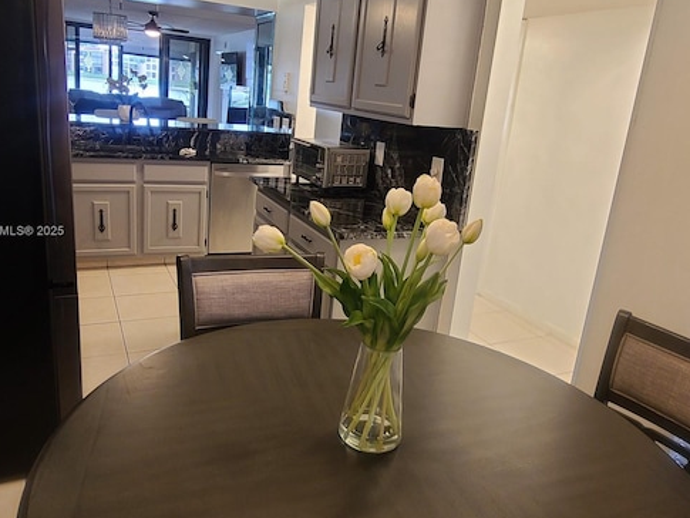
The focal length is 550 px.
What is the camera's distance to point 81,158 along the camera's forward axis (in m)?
3.95

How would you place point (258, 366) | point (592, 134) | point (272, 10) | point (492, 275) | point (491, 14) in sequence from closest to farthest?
point (258, 366)
point (491, 14)
point (592, 134)
point (492, 275)
point (272, 10)

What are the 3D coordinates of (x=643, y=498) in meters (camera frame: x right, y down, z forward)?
(0.55, 0.44, 1.04)

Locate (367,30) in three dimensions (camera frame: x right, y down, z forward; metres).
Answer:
(0.12, -1.21, 2.84)

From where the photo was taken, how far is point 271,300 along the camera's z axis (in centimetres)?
177

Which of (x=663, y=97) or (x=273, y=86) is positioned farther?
(x=273, y=86)

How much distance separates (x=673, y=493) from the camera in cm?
106

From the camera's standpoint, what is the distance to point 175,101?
31.1 feet

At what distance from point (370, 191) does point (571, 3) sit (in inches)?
64.8

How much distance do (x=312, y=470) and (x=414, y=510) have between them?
19 cm

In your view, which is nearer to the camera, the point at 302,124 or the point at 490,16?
the point at 490,16

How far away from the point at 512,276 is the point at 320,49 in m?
2.16

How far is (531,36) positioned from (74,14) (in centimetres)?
814

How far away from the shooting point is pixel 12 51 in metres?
1.68

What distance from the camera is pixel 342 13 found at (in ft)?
10.1

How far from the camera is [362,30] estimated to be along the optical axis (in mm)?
2886

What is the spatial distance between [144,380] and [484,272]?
139 inches

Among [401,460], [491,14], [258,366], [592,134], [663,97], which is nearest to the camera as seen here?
[401,460]

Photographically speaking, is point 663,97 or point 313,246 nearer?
point 663,97

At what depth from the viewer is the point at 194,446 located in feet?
3.45

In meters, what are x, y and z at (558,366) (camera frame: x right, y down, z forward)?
(1.27, 0.64, 3.31)

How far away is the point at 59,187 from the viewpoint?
1.85m

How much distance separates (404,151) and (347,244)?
0.86 m
